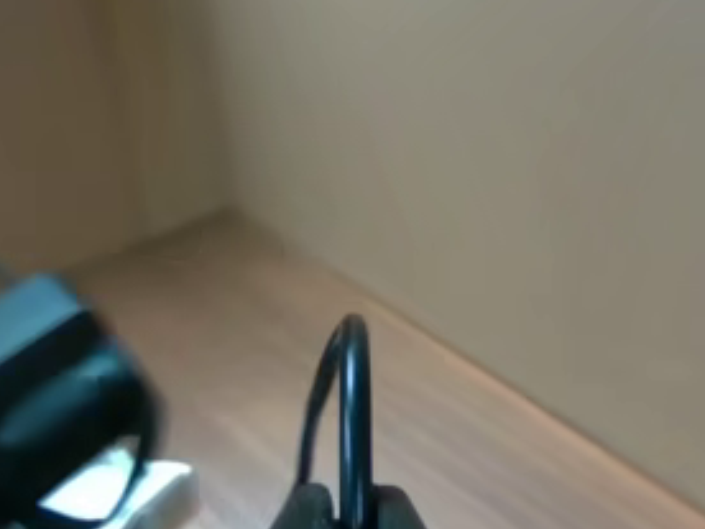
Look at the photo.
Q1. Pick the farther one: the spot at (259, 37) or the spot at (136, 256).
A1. The spot at (136, 256) is the farther one.

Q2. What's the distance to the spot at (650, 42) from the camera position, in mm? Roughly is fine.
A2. 457 mm, roughly.

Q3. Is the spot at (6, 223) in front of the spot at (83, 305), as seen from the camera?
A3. nope

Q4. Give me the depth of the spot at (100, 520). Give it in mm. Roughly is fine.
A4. The depth is 354 mm.

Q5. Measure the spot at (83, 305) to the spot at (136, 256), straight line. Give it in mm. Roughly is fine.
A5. About 635 mm.

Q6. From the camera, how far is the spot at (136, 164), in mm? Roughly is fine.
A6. 891 mm from the camera.

